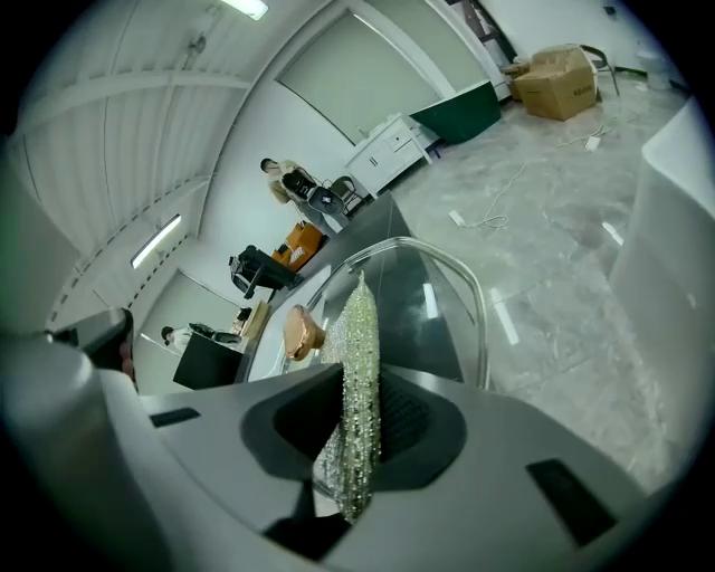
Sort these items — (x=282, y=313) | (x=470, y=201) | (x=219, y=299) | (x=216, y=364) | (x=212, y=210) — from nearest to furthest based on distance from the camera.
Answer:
(x=282, y=313)
(x=216, y=364)
(x=470, y=201)
(x=212, y=210)
(x=219, y=299)

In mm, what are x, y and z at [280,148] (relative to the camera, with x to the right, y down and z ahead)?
(-1326, -2320, 2294)

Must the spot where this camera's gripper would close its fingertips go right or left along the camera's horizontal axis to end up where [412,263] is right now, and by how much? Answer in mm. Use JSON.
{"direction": "right", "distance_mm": 72}

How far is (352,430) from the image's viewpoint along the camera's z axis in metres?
0.077

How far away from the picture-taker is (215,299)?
3.544 meters

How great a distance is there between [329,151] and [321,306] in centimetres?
307.9

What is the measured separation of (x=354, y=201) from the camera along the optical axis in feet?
9.733

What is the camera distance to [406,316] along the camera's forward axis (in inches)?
6.28

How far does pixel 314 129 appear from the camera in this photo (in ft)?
6.916

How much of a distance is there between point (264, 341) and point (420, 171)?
265.6 cm

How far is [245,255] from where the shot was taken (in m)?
0.443

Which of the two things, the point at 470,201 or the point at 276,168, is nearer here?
the point at 470,201

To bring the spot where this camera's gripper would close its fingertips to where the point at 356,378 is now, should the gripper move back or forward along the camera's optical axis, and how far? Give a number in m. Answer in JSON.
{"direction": "back", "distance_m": 0.027}

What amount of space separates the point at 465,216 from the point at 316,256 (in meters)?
1.214

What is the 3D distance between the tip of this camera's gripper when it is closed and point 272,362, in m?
0.559

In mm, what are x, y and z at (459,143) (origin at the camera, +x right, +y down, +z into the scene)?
(1396, -1893, 1686)

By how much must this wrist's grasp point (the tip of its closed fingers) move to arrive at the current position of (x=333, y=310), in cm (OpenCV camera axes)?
(-3.2, -0.7, 16.2)

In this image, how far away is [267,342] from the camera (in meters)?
0.570

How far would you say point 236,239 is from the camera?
364.8 cm

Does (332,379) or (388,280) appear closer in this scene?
(332,379)

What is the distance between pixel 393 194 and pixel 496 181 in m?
1.467

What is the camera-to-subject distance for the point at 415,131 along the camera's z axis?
1972 mm

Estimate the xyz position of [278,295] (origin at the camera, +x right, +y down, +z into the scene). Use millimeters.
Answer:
(-325, 56, 651)

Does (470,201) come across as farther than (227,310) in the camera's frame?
No

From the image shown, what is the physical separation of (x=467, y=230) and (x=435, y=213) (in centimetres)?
44.6

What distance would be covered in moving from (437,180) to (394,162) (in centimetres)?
74.2

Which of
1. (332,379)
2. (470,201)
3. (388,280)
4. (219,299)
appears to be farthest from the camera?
(219,299)
